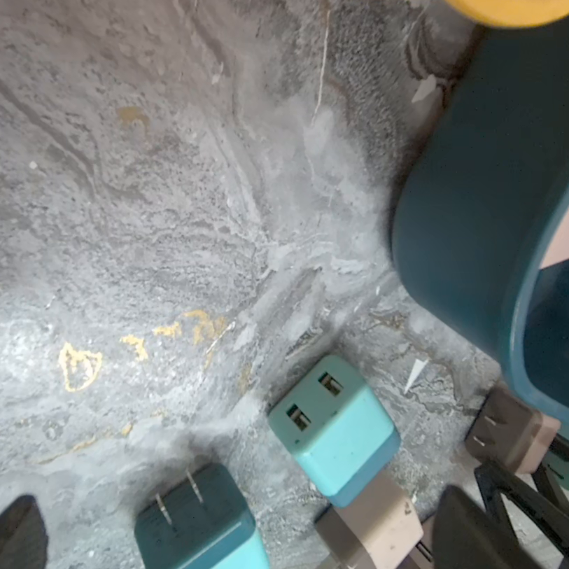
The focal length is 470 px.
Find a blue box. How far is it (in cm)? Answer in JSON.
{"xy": [332, 423], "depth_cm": 17.8}
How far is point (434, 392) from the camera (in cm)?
25.1
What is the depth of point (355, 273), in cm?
19.3
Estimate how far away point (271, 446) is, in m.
0.204
